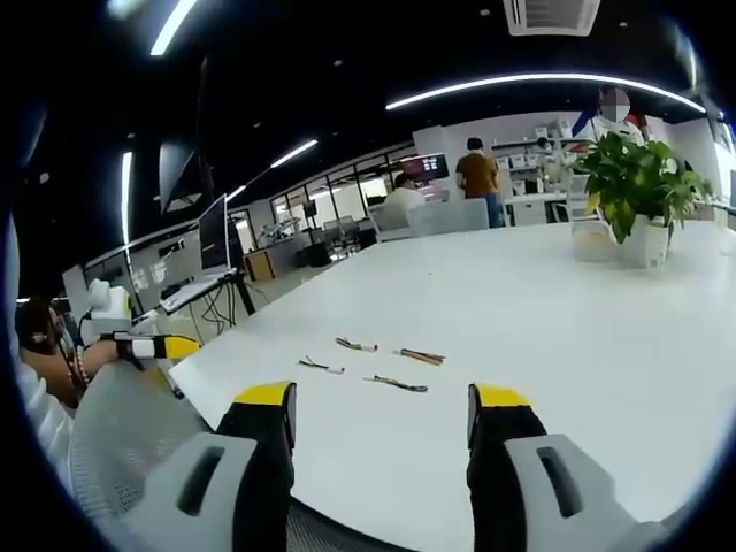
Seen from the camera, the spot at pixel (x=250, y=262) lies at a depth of 486cm.
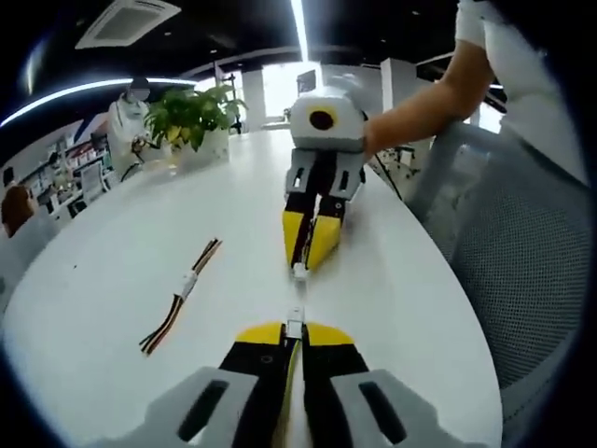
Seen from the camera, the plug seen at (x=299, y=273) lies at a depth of 16cm.
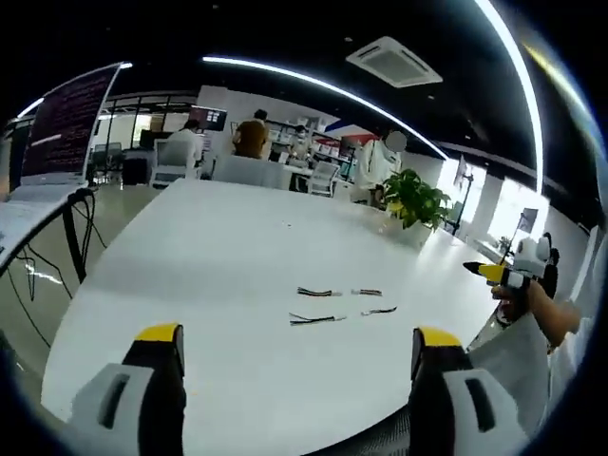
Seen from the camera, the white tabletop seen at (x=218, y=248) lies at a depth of 43cm.
